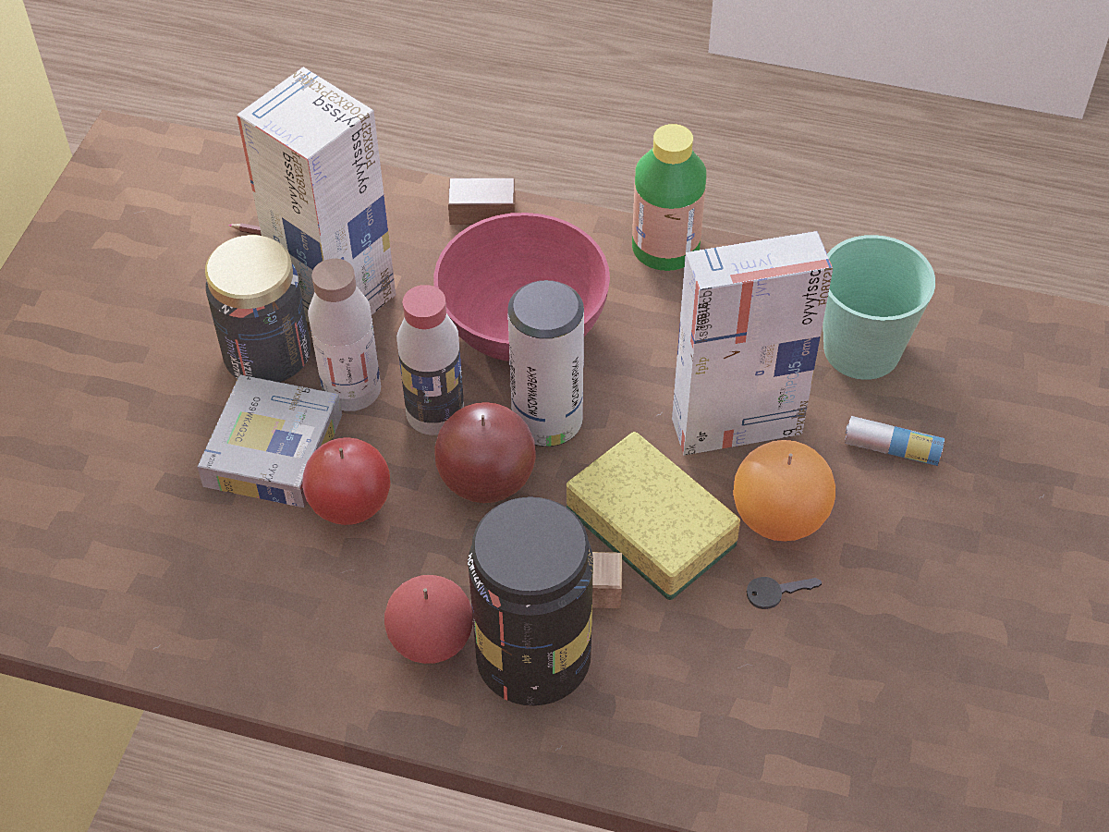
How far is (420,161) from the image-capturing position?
2.61 m

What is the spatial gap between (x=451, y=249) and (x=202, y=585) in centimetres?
32.4

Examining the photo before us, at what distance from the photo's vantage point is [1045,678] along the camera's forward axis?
1.15 meters

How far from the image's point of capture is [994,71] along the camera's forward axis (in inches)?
103.51

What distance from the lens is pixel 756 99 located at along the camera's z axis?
269.2cm

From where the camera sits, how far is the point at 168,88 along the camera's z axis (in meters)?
2.71

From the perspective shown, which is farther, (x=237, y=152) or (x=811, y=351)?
(x=237, y=152)

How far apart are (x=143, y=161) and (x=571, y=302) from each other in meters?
0.48

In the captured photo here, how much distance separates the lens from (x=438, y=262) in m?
1.30

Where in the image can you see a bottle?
(668, 200)

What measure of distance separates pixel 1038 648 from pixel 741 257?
0.34 metres

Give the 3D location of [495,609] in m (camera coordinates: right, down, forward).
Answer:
(-0.036, 0.119, 1.041)

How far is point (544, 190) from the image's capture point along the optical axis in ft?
8.44

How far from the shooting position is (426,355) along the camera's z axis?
119.9 centimetres

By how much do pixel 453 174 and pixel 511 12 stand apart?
38.9 centimetres

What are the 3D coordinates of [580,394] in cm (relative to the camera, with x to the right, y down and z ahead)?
(1.9, -1.6, 123.7)

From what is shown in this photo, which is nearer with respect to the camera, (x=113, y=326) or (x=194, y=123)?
(x=113, y=326)

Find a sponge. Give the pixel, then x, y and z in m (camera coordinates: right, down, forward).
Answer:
(652, 515), at (0.069, 0.070, 1.187)

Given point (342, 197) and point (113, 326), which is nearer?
point (342, 197)
